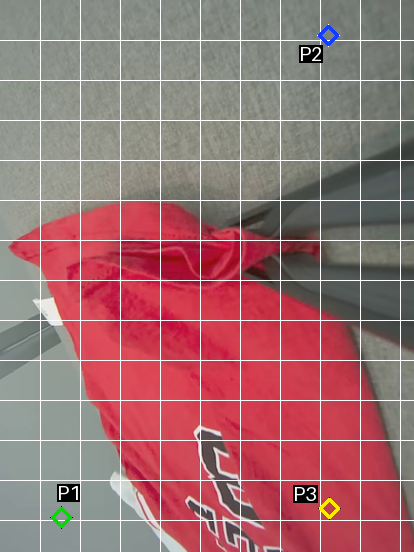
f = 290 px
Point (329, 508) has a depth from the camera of 14.3 cm.
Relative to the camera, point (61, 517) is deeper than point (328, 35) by 49.4 cm.
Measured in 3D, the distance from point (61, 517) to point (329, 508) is 65.9 cm.
